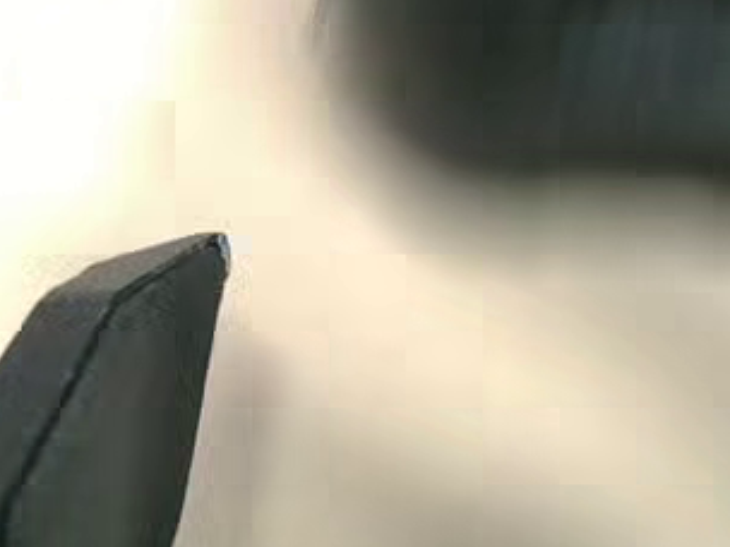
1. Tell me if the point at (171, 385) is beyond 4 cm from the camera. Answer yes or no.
Yes.
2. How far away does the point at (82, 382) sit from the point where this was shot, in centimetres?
7.2 cm.
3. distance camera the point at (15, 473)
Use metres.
0.065 m.
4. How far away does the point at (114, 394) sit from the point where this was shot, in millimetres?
76 mm.
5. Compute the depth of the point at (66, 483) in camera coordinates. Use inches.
2.7 in.
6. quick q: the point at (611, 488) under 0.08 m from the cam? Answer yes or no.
No.
